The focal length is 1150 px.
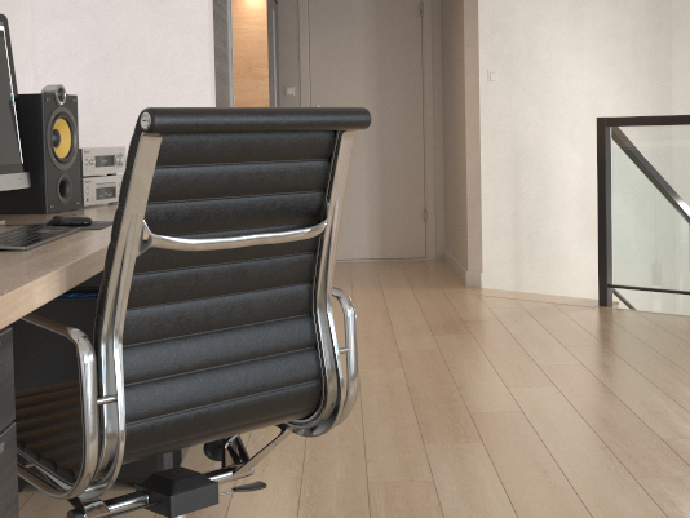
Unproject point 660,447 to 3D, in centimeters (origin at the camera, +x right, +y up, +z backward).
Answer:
(93, -55, -344)

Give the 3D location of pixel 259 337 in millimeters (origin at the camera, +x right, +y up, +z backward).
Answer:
(-148, -135, -1973)

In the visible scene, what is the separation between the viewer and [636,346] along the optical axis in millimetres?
5003

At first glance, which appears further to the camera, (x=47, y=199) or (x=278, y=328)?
(x=47, y=199)

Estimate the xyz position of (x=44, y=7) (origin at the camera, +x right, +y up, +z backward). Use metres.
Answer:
(-1.02, 0.85, -3.81)

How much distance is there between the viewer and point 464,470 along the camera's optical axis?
325 cm

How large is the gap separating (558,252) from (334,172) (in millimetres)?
5686

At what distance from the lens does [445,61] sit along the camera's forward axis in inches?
319

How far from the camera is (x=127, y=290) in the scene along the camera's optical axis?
1739 mm

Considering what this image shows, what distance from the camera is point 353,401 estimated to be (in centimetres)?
211

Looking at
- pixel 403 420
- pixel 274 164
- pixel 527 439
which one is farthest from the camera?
pixel 403 420

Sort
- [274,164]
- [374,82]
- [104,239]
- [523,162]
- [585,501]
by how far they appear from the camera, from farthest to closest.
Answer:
[374,82], [523,162], [585,501], [104,239], [274,164]

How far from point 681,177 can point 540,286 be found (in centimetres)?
175

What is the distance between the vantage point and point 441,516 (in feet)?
9.43

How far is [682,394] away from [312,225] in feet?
8.23

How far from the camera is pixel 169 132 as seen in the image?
5.43 feet

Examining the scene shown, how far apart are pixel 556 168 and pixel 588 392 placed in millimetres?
3437

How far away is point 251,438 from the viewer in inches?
143

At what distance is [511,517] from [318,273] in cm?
112

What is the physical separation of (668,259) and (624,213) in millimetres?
332

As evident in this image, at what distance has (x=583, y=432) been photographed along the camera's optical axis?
3632mm

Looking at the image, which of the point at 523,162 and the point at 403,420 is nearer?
the point at 403,420

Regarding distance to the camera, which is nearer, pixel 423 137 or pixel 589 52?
pixel 589 52
